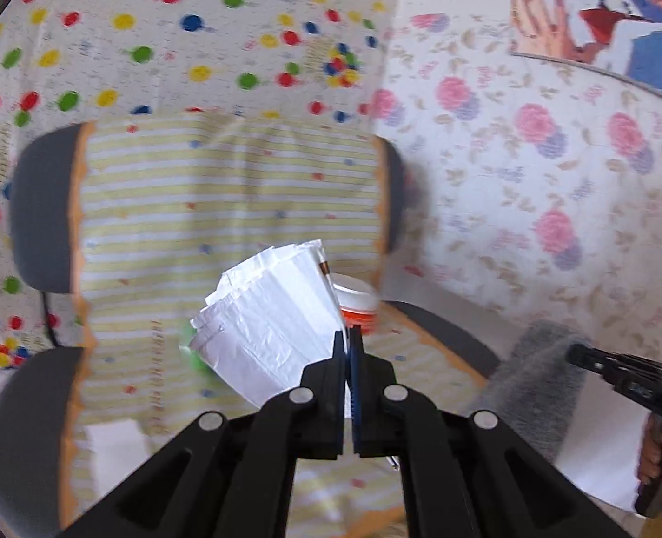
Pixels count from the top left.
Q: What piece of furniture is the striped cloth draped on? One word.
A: chair
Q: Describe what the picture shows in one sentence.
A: A black gripper is in front of a crinkled white packet, over a dark grey chair draped with a striped cloth, with dotted and floral patterned coverings behind it.
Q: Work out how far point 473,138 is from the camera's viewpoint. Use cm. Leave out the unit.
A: 65.1
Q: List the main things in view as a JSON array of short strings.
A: ["black gripper", "white packet", "white and orange tub", "striped cloth", "dark grey chair", "grey fuzzy cloth", "polka dot covering", "floral covering", "hand holding a black tool"]
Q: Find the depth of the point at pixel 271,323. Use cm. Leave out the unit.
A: 14.8
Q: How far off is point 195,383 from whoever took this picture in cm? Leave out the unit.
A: 31.7
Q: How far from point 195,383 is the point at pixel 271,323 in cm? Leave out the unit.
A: 25.0
